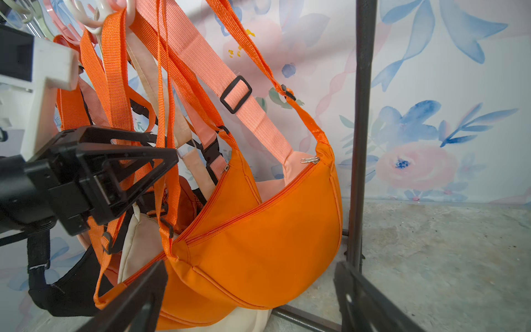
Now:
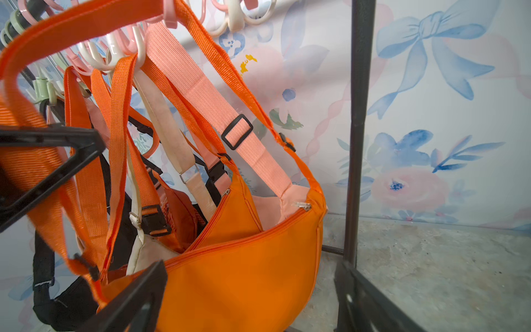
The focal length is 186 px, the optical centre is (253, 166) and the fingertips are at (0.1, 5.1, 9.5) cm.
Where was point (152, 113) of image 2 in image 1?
[146, 81]
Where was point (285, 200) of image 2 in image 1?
[288, 167]
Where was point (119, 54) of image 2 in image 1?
[106, 10]
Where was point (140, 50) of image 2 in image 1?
[129, 4]
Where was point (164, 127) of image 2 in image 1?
[159, 96]
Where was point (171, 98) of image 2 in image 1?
[164, 64]
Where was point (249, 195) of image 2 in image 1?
[249, 172]
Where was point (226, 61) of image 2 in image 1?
[229, 9]
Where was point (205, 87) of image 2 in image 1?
[201, 46]
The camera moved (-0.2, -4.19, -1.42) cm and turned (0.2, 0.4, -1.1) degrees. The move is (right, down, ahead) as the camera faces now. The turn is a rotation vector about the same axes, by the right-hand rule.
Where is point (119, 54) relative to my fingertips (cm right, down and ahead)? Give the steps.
In image 1: (106, 10)
Lens distortion: small
Without the rotation = (106, 10) rotated by (-0.2, -0.4, 1.1) degrees = (107, 7)
Disparity in y = 7 − 54 = -47 px
Pixels from centre = 7 − 166 = -159 px
Depth = (focal length × move down − pixels from centre × move ahead) / disparity = (186 × (-4.19) − (-159) × (-1.42)) / (-47) = (-779.34 − 225.78) / (-47) = -1005.12 / (-47) = 21.4 cm
Right of the camera ≈ -15.5 cm
Down from the camera ≈ -12.0 cm
Offset = (right, down, depth) − fingertips = (-15.5, -12.0, 21.4) − (0.1, 5.1, 9.5) = (-15.6, -17.1, 11.9) cm
If I closed now, would that point be between the fingertips? no
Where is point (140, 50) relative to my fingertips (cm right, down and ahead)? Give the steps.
In image 1: (129, 4)
Lens distortion: small
Without the rotation = (129, 4) rotated by (-0.2, -0.4, 1.1) degrees = (131, 2)
Disparity in y = 2 − 50 = -48 px
Pixels from centre = 2 − 166 = -164 px
Depth = (focal length × move down − pixels from centre × move ahead) / disparity = (186 × (-4.19) − (-164) × (-1.42)) / (-48) = (-779.34 − 232.88) / (-48) = -1012.22 / (-48) = 21.1 cm
Right of the camera ≈ -12.9 cm
Down from the camera ≈ -12.3 cm
Offset = (right, down, depth) − fingertips = (-12.9, -12.3, 21.1) − (0.1, 5.1, 9.5) = (-13.0, -17.4, 11.6) cm
If I closed now, would that point be between the fingertips? no
